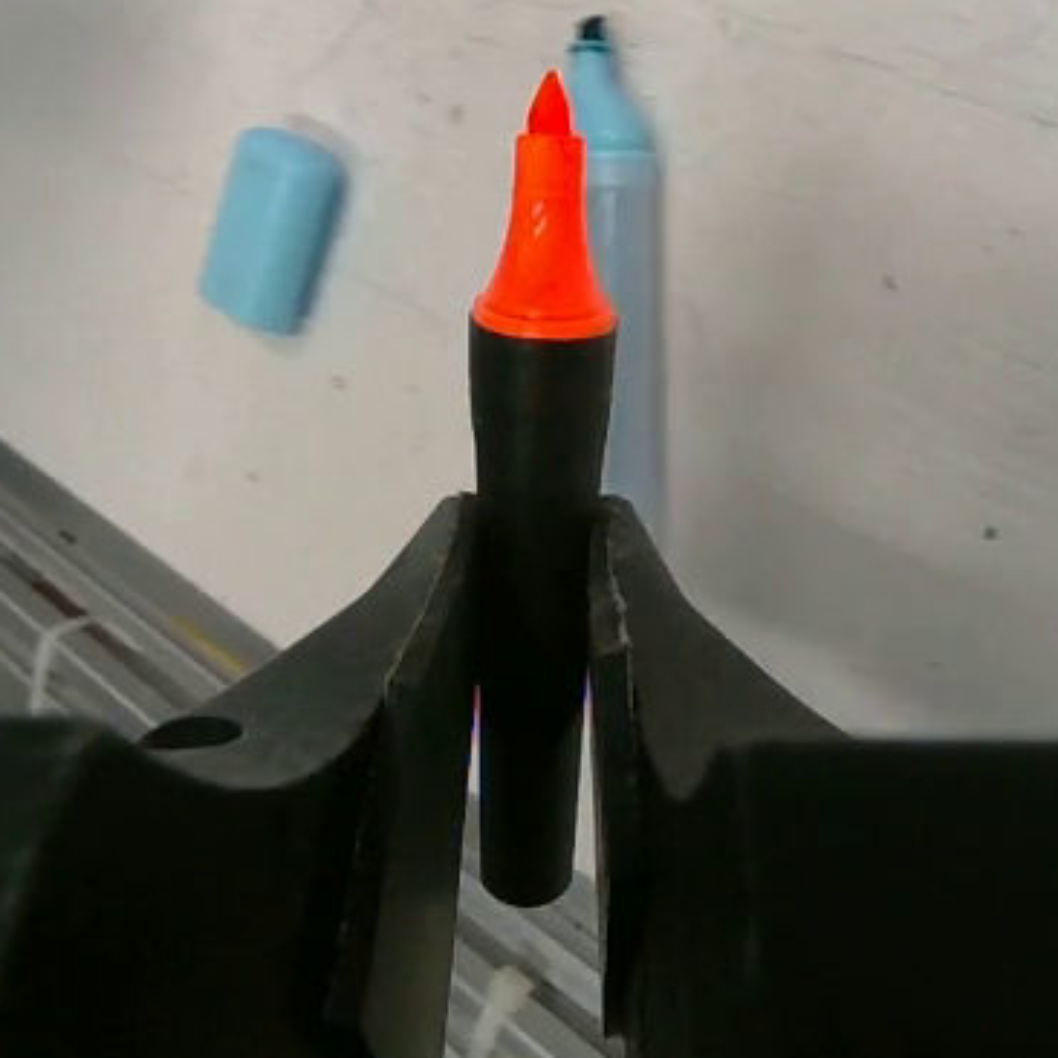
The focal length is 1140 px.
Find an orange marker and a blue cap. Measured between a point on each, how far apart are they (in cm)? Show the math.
Orange marker: pixel (544, 319), depth ~ 12.4 cm
Blue cap: pixel (281, 198), depth ~ 23.5 cm
Gap in the image plane ~ 6.8 cm
Depth gap = 23.5 - 12.4 = 11.1 cm
Distance = sqrt(gap in the image plane**2 + depth gap**2) = sqrt(6.8**2 + 11.1**2) = 13.0 cm
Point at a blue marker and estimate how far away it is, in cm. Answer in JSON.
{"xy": [622, 154], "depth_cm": 19.8}
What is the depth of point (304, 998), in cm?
6.1
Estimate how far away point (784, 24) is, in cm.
19.1
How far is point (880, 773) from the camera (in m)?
0.034
